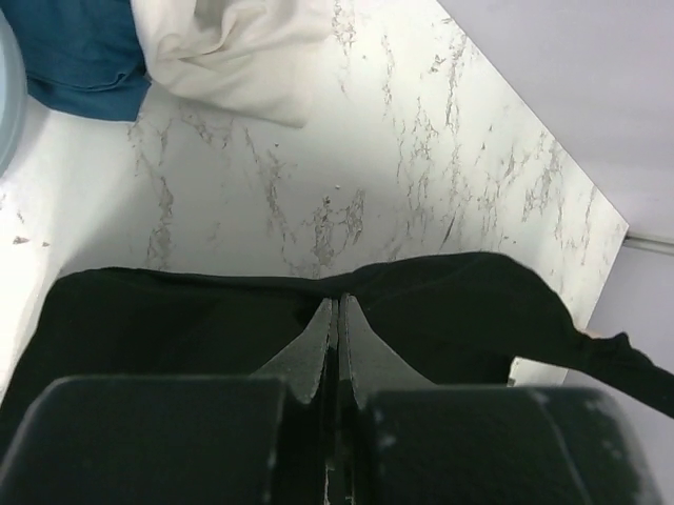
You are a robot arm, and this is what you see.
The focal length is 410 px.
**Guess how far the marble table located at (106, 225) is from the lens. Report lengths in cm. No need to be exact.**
32 cm

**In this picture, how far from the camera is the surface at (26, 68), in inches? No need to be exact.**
10 in

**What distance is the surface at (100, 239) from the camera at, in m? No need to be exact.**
0.32 m

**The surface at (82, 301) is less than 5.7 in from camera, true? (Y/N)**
N

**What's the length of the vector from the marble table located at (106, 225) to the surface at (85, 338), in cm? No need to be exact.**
9 cm

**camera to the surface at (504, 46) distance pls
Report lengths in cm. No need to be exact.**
47 cm

